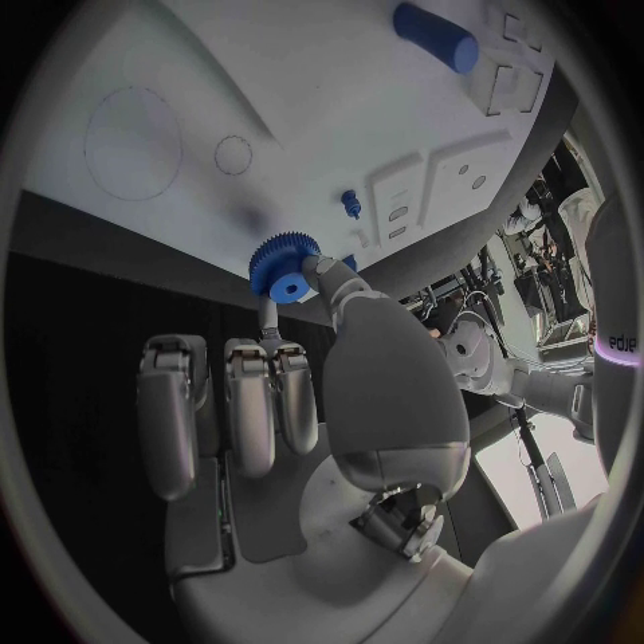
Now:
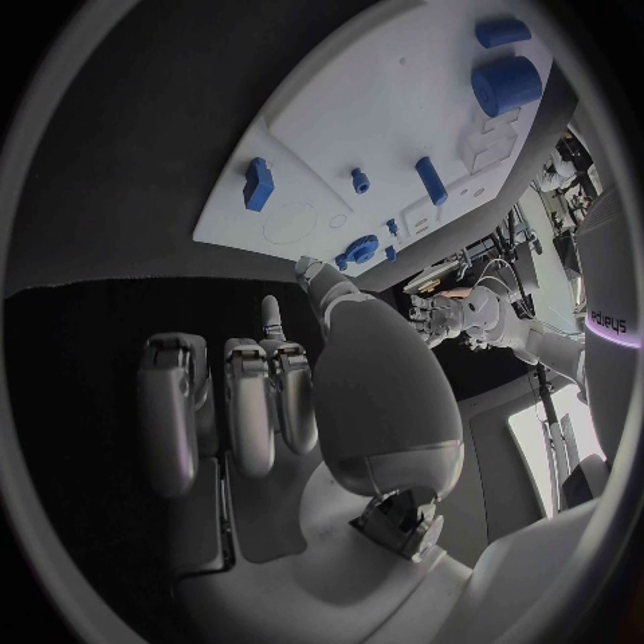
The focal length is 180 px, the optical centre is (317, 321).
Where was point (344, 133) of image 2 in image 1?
out of view
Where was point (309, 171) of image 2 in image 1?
out of view
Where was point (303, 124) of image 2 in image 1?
out of view
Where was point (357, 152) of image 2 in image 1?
out of view
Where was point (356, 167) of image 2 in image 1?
out of view
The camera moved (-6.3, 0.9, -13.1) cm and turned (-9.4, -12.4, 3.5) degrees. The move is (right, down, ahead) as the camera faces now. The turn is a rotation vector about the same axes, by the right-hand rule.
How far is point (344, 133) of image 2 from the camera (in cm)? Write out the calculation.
In image 1: out of view, so can't triangulate
Estimated depth: about 9.4 cm
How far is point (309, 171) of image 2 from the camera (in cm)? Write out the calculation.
In image 1: out of view, so can't triangulate
Estimated depth: about 13.0 cm
